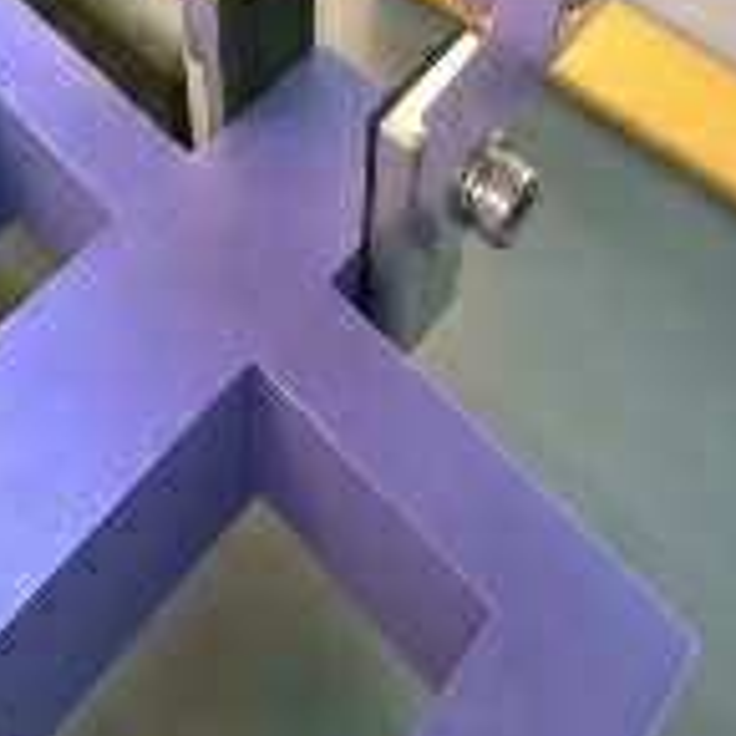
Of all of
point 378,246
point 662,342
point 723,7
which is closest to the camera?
point 723,7

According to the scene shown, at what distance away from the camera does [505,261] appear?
25.5cm

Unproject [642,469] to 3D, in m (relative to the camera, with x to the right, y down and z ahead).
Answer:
(0.074, 0.021, 0.223)

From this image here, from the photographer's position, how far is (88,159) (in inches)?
5.35

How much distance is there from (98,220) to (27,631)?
2.27 inches

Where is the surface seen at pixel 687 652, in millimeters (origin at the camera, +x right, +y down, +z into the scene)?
(40, 27, 103)

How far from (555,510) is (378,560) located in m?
0.027

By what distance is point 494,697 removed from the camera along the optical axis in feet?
0.321

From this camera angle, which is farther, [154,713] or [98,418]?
[154,713]

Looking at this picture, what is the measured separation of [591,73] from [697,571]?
0.137 metres

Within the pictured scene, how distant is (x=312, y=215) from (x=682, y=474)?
0.136 m

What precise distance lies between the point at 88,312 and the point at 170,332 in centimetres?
1.3

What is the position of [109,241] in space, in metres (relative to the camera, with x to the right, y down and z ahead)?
(-0.043, -0.016, 0.128)

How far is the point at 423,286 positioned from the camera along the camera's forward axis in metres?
0.139

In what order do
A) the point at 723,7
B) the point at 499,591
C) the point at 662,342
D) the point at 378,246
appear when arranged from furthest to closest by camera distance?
1. the point at 662,342
2. the point at 378,246
3. the point at 499,591
4. the point at 723,7

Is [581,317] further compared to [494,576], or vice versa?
[581,317]

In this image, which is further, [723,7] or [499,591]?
[499,591]

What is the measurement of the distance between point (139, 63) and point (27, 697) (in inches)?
5.96

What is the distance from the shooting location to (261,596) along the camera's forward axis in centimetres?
19.6

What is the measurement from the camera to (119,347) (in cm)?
11.8

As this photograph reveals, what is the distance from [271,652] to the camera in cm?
18.9

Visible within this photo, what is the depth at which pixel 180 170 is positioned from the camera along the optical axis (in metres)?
0.138

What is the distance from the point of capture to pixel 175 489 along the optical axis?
11.7 centimetres
